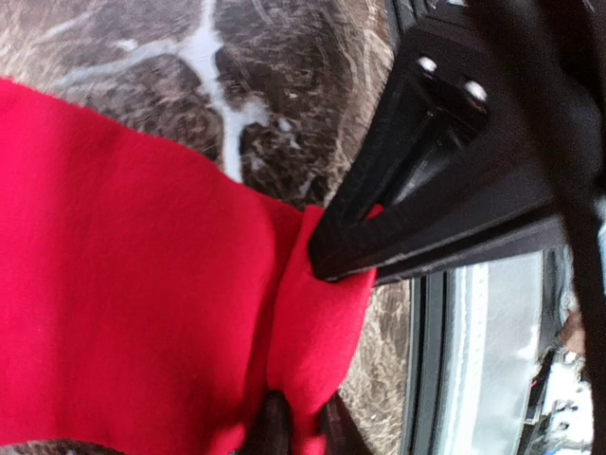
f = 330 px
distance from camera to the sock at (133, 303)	66 mm.
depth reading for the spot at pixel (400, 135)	84 mm.
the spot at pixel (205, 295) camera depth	78 mm.
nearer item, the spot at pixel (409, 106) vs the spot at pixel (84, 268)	The spot at pixel (84, 268).
